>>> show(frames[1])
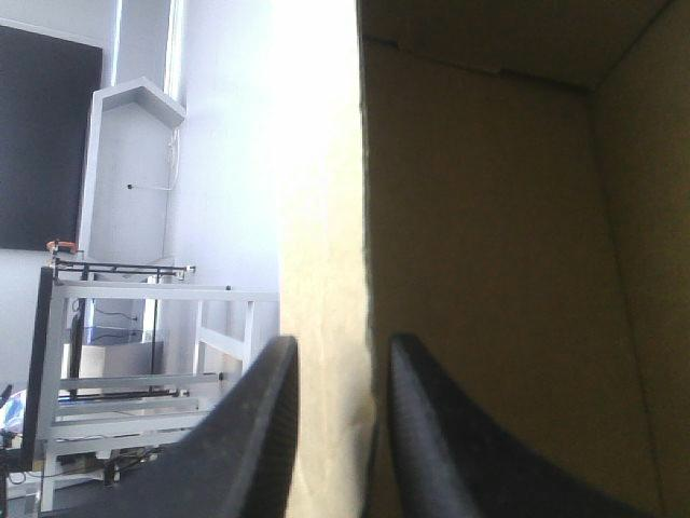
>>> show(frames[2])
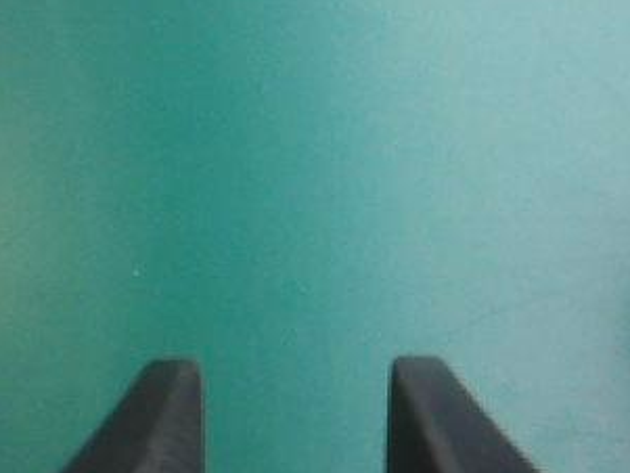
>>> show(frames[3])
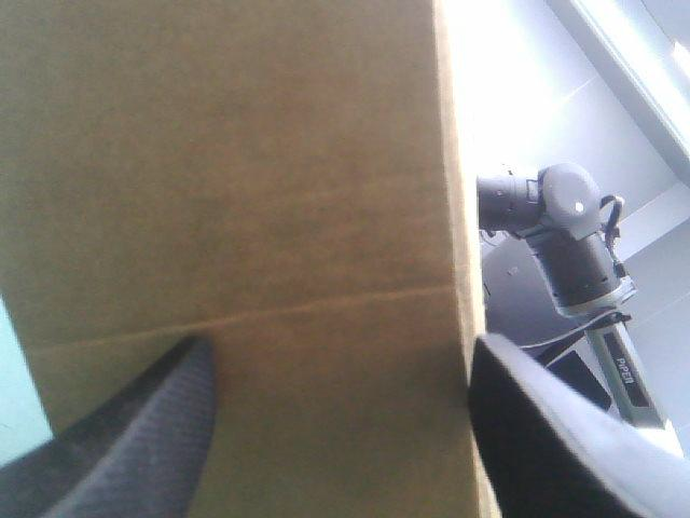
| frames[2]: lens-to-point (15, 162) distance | 0.41 m. |
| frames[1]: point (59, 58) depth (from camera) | 4.50 m. |
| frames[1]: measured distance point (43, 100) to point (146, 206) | 1.23 m. |
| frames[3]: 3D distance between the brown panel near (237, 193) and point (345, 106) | 0.03 m. |
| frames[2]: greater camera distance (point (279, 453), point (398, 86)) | Point (398, 86). |
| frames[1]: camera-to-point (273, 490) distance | 0.09 m. |
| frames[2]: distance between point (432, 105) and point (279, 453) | 0.15 m. |
